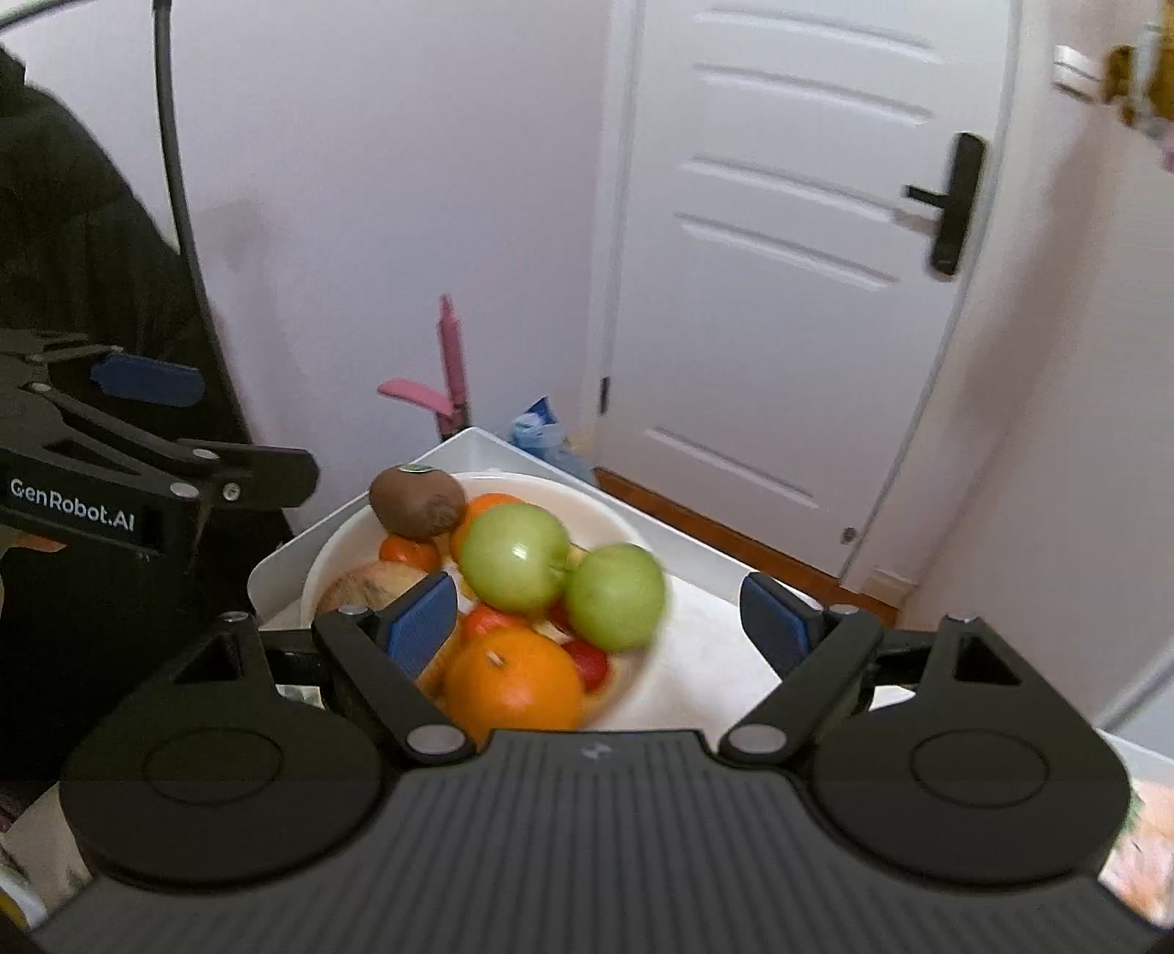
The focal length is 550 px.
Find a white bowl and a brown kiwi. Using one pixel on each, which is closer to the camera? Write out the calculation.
White bowl: pixel (587, 499), depth ≈ 33.9 cm
Brown kiwi: pixel (417, 501), depth ≈ 27.2 cm
Comparison: 27.2 < 33.9
Closer to the camera: brown kiwi
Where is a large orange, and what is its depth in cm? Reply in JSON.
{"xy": [514, 687], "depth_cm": 20.3}
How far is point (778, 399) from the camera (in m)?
1.172
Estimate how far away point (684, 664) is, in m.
0.286
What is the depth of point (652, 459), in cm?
147.3
